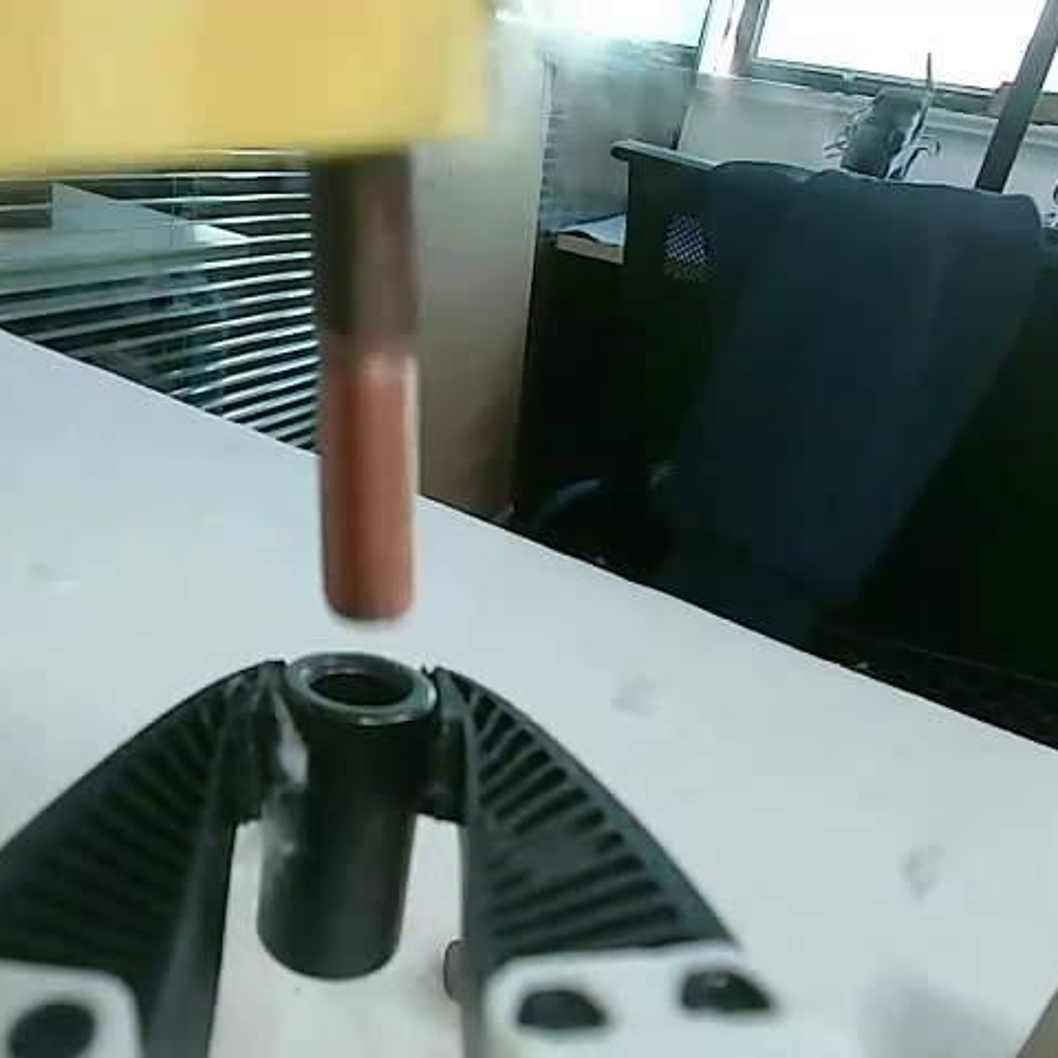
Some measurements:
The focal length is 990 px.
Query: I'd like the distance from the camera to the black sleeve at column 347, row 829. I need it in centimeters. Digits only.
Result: 12.1
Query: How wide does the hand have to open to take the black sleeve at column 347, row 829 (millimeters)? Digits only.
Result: 19
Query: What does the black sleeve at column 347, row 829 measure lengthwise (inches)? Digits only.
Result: 1.7
